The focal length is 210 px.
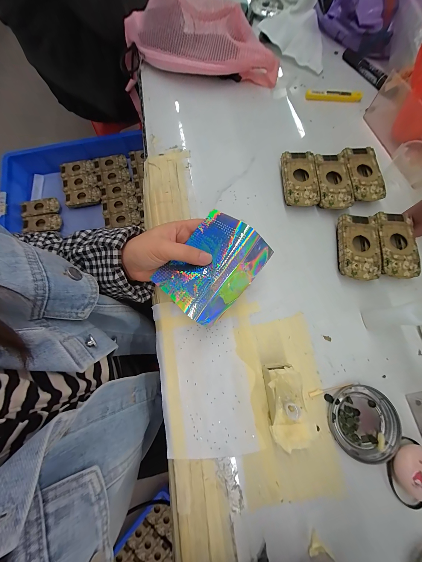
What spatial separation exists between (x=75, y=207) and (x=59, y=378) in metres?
0.572

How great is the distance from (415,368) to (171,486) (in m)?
0.333

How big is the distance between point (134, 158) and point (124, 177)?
65 mm

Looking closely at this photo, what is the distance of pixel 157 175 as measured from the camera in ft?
1.153

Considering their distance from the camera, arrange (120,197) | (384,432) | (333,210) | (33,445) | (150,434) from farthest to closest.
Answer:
(120,197), (150,434), (333,210), (384,432), (33,445)

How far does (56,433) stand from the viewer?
15.4 cm

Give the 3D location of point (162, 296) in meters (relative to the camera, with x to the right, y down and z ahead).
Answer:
(-0.068, 0.022, 0.290)

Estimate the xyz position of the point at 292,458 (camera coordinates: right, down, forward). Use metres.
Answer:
(0.094, 0.206, 0.239)

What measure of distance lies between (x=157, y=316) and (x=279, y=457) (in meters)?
0.226

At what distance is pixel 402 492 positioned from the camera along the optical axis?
0.756ft

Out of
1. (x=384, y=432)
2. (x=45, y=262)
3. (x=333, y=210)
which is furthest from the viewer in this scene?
(x=333, y=210)

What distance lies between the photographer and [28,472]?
0.123m

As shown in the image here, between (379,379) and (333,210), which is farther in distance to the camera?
(333,210)

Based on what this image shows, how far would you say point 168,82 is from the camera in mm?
407

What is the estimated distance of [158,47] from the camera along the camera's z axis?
0.386 meters

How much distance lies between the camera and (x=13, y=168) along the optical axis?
1.948 feet

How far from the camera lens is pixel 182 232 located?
26.3 cm

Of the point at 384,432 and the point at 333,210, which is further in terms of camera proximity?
the point at 333,210

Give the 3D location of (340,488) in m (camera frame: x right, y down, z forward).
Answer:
(0.145, 0.232, 0.231)

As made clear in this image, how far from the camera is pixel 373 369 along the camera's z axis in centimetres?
26.5

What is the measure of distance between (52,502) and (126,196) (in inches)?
24.25

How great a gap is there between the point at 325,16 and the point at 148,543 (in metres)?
1.657

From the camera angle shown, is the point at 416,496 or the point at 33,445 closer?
the point at 33,445
